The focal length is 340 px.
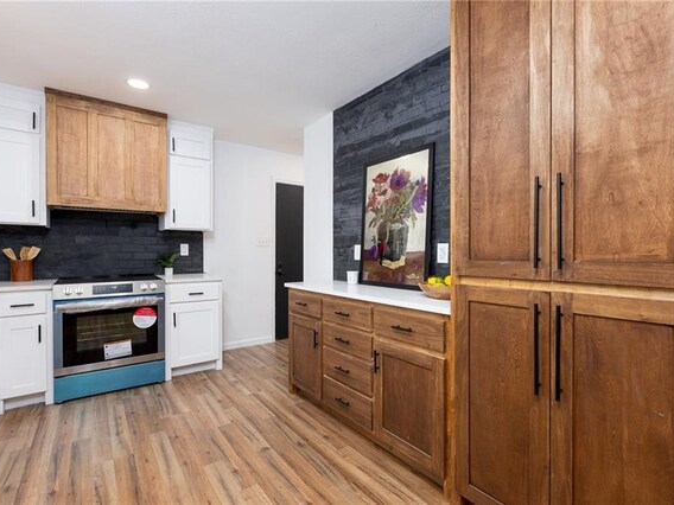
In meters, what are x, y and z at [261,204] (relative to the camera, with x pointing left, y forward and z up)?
(0.98, 4.43, 0.62)

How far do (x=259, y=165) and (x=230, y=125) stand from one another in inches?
33.3

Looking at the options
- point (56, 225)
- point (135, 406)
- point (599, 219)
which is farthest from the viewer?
point (56, 225)

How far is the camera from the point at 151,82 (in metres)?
2.69

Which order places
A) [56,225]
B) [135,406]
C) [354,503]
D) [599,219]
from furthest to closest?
[56,225], [135,406], [354,503], [599,219]

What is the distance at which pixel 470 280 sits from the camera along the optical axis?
1.55 metres

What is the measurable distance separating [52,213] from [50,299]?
0.93m

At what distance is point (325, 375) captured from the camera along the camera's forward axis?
2473 mm

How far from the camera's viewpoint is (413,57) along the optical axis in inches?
94.8

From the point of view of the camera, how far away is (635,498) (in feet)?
3.65

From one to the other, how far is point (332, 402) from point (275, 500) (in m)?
0.80

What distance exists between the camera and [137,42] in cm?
216

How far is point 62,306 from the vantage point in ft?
8.61

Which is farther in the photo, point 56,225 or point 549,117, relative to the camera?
point 56,225

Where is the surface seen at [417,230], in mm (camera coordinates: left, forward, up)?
(-554, 2432, 154)

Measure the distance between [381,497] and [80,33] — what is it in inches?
124

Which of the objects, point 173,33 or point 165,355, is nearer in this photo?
point 173,33

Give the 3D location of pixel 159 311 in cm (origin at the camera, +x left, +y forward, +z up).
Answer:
(161, 306, -53)

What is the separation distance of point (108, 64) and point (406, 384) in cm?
293

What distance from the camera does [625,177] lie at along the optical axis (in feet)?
3.66

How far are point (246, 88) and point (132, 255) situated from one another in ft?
6.73

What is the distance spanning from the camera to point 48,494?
165 centimetres
